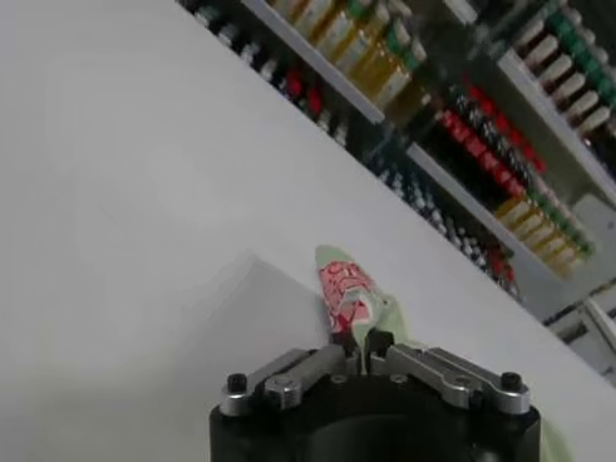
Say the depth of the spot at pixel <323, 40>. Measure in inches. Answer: 41.2 inches
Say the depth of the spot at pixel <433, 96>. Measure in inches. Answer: 41.2 inches
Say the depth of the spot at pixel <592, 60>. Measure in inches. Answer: 42.1 inches
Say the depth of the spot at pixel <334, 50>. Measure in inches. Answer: 41.9 inches
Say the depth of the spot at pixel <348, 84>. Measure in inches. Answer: 42.0 inches
